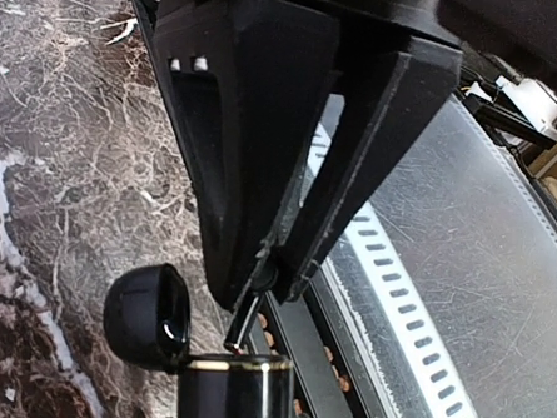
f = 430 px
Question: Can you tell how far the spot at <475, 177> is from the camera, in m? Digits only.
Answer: 0.438

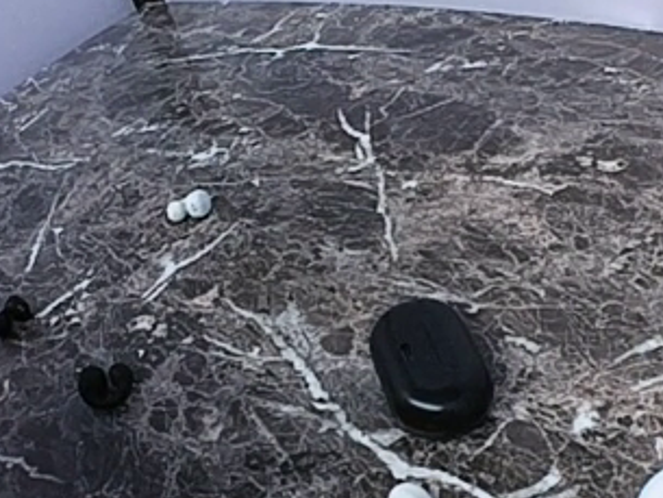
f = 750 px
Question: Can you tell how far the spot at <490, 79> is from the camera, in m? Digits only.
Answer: 0.475

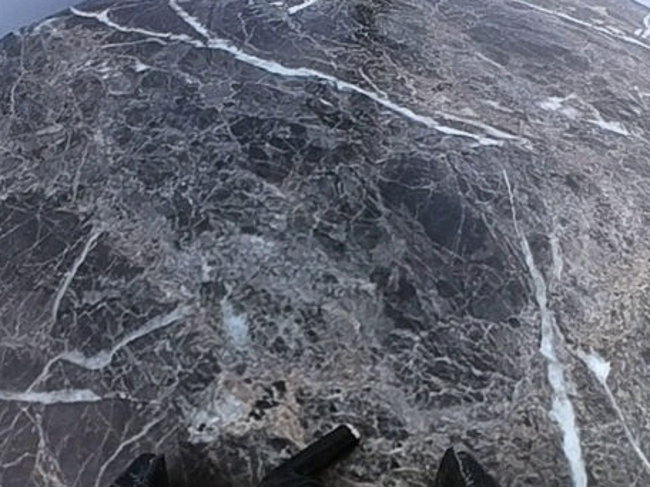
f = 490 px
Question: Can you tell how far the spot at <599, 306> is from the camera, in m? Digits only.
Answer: 0.130

